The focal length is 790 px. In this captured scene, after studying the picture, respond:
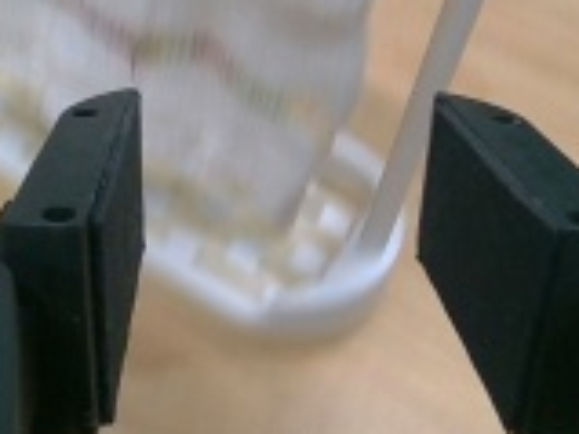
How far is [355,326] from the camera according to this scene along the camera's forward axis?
232mm

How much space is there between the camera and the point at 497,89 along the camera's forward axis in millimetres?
315

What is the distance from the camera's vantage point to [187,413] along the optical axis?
0.208 meters

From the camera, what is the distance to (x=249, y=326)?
0.742 feet

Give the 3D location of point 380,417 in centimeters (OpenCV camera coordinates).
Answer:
(2.3, 5.2, 21.8)

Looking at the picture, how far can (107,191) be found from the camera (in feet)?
0.259

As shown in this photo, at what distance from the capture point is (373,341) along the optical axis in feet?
0.761

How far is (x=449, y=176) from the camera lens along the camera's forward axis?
9.8cm

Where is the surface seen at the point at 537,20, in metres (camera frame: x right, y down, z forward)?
(0.108, -0.087, 0.351)

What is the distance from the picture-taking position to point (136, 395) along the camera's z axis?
8.19 inches

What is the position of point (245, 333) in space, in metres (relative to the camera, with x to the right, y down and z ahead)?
(-0.013, 0.032, 0.225)

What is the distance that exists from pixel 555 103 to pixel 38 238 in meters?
0.279

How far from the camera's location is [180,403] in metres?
0.209
